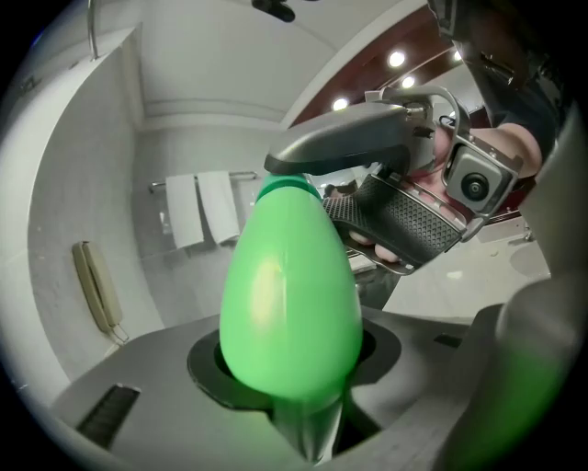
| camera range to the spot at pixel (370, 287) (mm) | 669 |
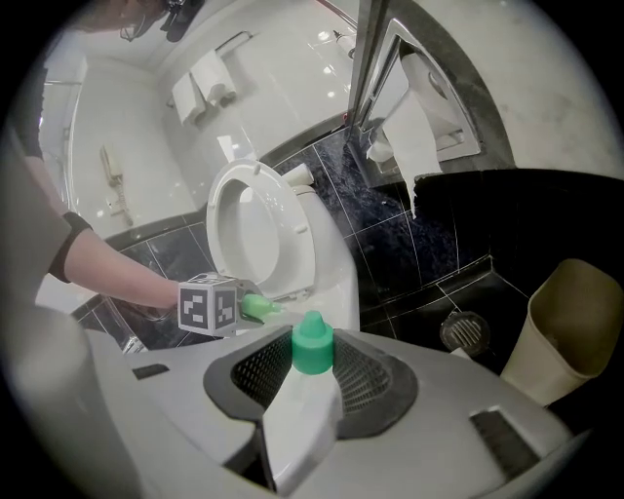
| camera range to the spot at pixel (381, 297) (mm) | 717 |
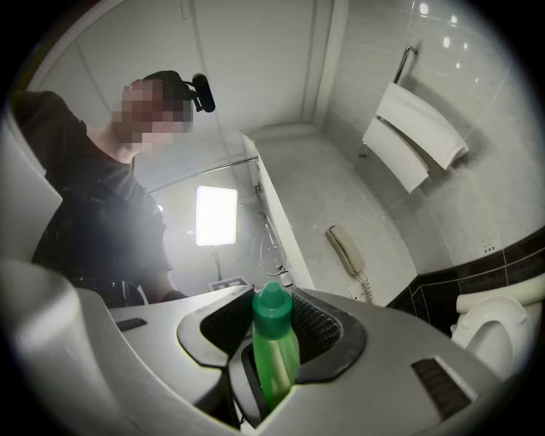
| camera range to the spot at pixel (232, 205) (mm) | 909 |
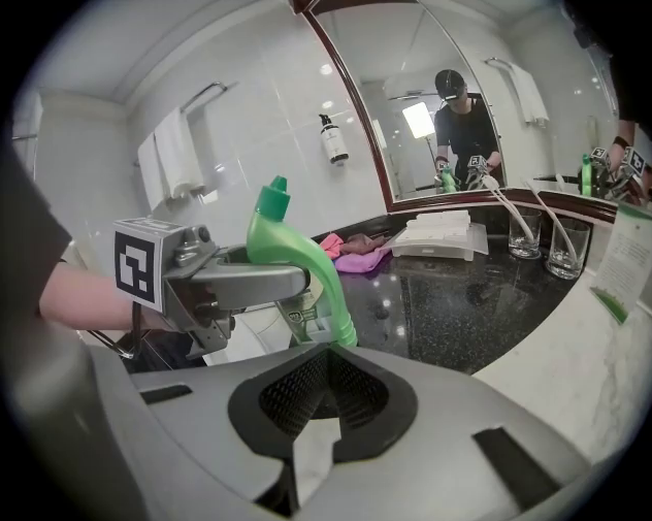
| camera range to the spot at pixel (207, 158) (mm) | 484 |
